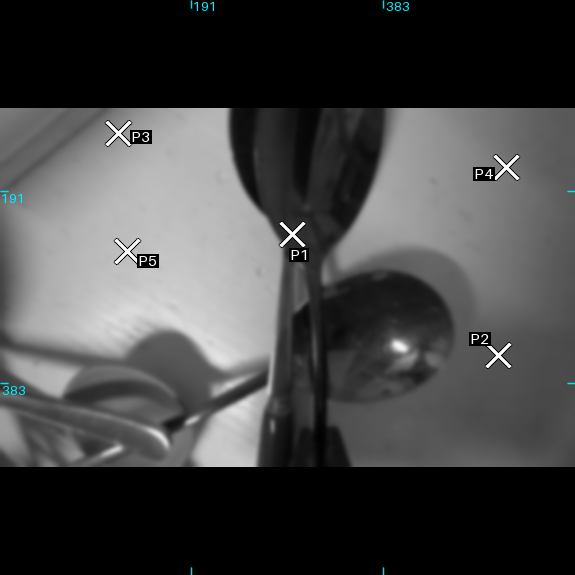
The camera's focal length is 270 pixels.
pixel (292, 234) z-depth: 8 centimeters
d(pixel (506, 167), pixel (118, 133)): 12 centimeters
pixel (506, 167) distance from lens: 8 centimeters
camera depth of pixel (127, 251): 9 centimeters
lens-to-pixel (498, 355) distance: 9 centimeters
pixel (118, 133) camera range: 9 centimeters
